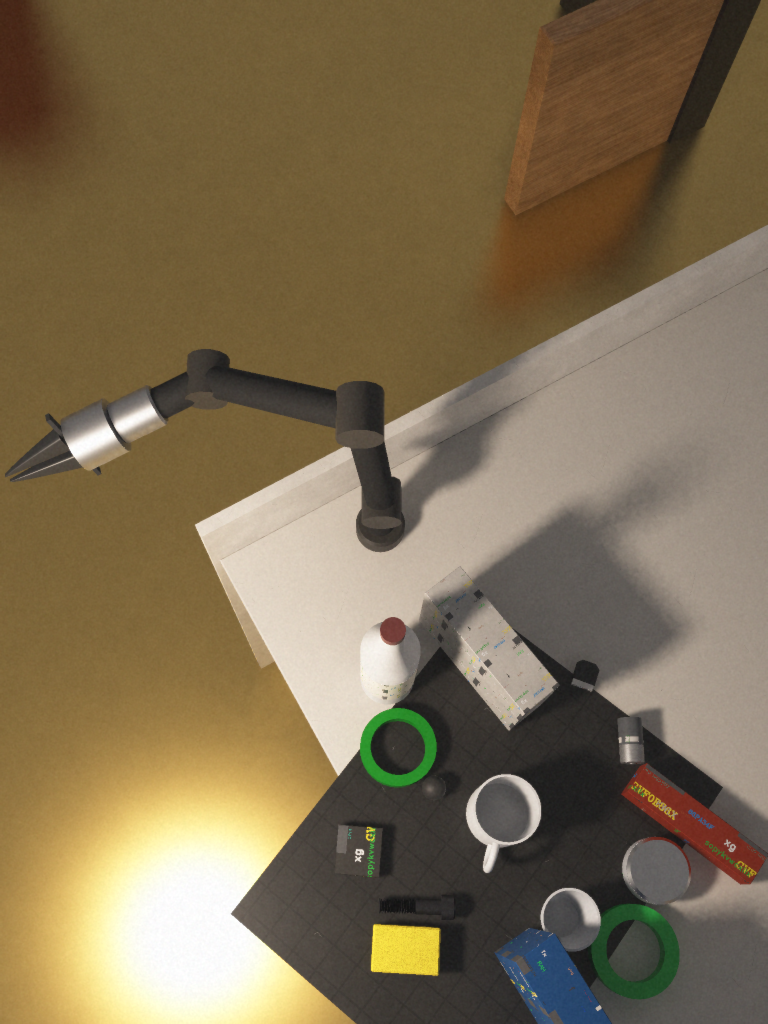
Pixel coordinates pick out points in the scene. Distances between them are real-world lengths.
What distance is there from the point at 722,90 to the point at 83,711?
7.391 ft

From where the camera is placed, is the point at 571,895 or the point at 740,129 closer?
the point at 571,895

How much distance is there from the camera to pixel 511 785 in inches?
58.11

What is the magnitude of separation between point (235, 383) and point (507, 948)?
0.787 metres

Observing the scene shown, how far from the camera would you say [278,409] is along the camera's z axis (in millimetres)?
1282

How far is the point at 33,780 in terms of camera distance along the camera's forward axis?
226.7 cm

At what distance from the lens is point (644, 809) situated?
1473mm

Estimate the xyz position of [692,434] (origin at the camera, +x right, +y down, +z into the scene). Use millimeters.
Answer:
(475, -119, 1672)

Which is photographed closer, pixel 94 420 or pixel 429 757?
pixel 94 420

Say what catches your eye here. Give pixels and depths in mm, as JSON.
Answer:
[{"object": "plug", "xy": [585, 675], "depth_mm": 1534}, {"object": "sponge", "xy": [405, 949], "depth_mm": 1386}]

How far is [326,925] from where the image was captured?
143.0 centimetres

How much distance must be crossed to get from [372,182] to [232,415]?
2.389 ft

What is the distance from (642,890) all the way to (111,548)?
1450 mm

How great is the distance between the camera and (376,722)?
58.83 inches

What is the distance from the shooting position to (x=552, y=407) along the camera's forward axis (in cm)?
168.3

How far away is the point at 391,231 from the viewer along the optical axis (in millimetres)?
2721

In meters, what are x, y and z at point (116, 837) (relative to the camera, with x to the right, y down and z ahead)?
(-0.550, 0.669, 2.233)

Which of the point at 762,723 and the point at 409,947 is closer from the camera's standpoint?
the point at 409,947
